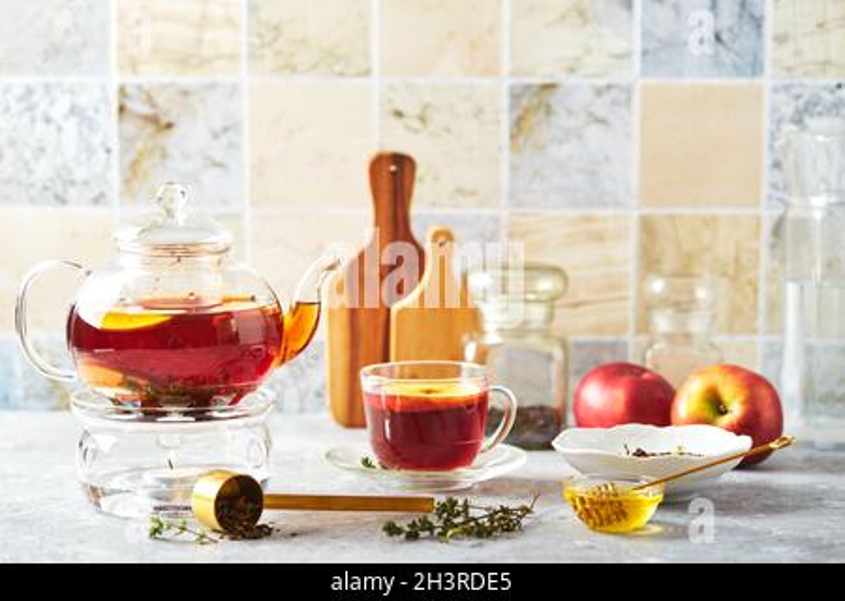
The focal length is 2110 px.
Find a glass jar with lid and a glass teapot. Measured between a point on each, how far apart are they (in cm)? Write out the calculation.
Glass jar with lid: pixel (522, 344), depth ≈ 158.3 cm
Glass teapot: pixel (177, 316), depth ≈ 132.7 cm
Difference across the image ≈ 23.0 cm
Depth difference = 158.3 - 132.7 = 25.6 cm
Total distance = √(difference across the image² + depth difference²) = √(23.0² + 25.6²) = 34.4 cm
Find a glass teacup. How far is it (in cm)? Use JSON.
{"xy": [430, 414], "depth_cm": 138.8}
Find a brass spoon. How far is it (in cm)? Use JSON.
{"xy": [252, 500], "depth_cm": 130.6}
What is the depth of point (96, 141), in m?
1.701
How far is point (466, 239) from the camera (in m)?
1.706
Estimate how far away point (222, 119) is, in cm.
169.8
